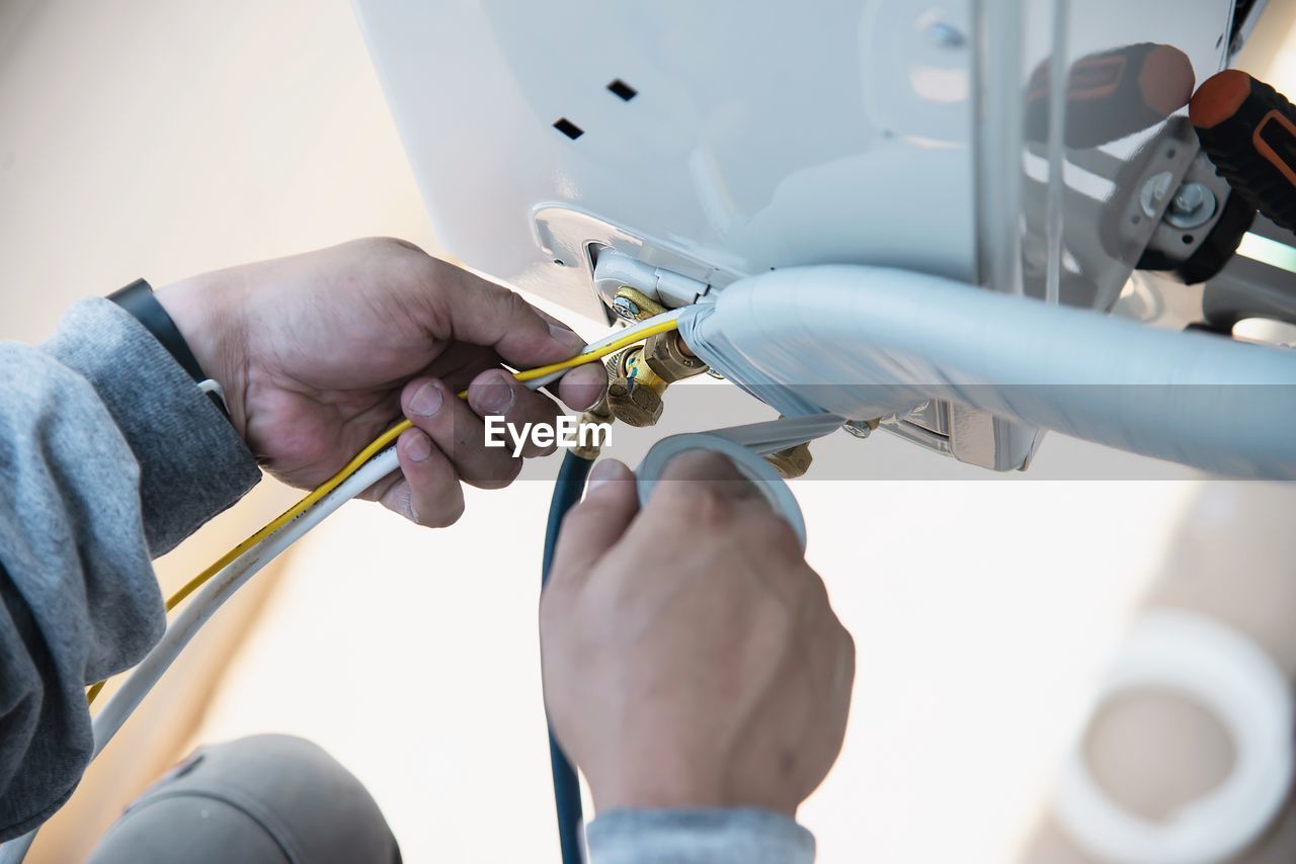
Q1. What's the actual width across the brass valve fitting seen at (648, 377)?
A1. 1.0 inches.

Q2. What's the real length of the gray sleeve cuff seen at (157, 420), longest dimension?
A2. 4.1 inches.

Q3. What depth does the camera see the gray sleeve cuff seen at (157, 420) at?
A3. 23.0 inches.

